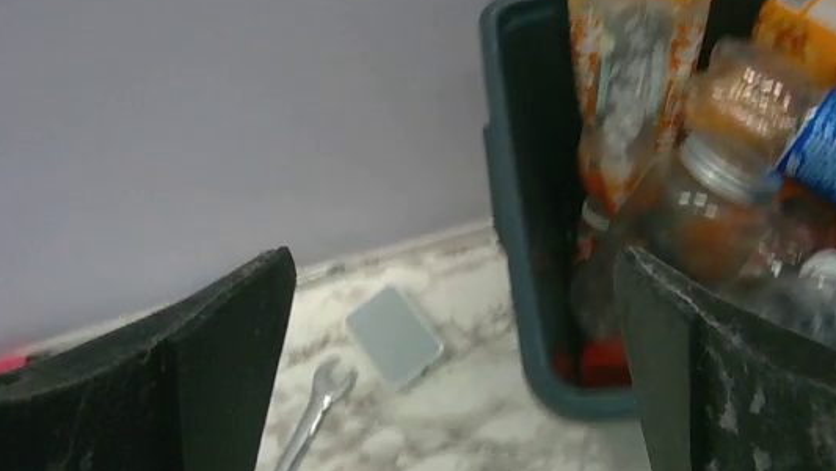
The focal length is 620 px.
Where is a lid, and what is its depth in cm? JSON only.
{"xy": [716, 165], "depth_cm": 30.7}
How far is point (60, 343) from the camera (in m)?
0.74
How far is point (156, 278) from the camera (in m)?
0.70
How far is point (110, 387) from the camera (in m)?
0.08
